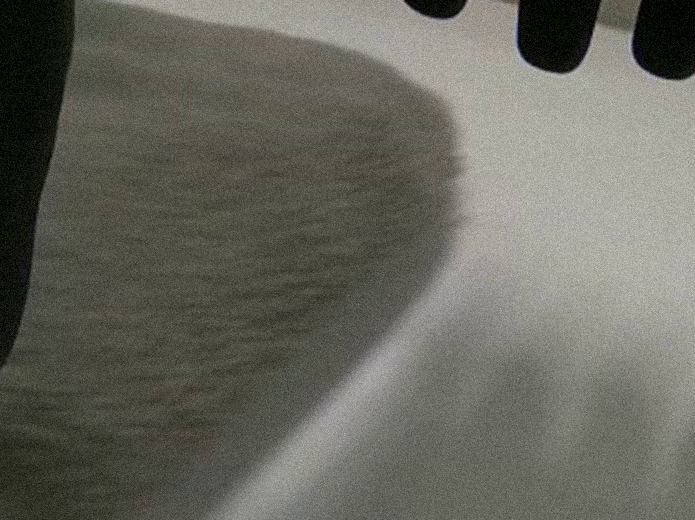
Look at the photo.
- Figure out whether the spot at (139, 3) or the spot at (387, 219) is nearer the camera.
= spot at (387, 219)
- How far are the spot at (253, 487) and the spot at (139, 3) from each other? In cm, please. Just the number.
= 42.3
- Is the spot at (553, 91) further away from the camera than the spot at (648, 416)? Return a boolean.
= True
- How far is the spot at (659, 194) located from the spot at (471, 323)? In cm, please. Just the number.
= 14.4
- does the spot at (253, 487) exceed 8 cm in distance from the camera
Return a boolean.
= True
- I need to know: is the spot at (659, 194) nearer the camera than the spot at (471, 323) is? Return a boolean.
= False
